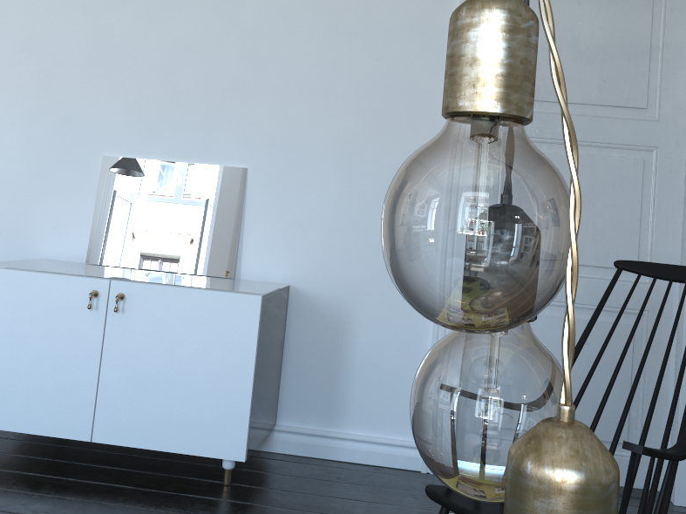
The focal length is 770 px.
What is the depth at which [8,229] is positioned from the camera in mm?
3673

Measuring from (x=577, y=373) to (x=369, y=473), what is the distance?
0.99m

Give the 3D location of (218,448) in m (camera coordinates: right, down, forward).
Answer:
(-0.46, 0.70, 3.00)

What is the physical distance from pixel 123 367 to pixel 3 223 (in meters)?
1.16

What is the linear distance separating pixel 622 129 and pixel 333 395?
5.73ft

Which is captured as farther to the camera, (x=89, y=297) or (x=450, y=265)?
(x=89, y=297)

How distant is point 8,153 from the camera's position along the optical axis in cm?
366

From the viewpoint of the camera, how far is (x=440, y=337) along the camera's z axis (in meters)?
3.41

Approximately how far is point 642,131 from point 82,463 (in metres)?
2.72

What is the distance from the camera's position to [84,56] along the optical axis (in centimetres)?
360

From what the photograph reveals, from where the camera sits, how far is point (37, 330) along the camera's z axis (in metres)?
3.08

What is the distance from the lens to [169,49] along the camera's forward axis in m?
3.55

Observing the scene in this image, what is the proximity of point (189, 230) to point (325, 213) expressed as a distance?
0.63m

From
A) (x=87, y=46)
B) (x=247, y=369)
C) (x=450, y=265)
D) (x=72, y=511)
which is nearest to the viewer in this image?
(x=450, y=265)

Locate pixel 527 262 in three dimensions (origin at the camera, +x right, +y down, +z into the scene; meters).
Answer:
(0.06, 0.00, 0.26)

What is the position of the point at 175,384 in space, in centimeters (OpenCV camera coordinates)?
(-63, 48, 301)

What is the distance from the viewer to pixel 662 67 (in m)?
3.32

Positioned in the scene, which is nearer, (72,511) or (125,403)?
(72,511)

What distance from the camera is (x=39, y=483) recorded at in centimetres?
293

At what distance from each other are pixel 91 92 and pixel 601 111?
7.78 ft

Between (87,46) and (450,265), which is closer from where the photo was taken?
(450,265)

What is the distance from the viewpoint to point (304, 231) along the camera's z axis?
11.5 feet

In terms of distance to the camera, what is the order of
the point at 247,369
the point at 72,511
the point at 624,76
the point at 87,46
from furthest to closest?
the point at 87,46 → the point at 624,76 → the point at 247,369 → the point at 72,511
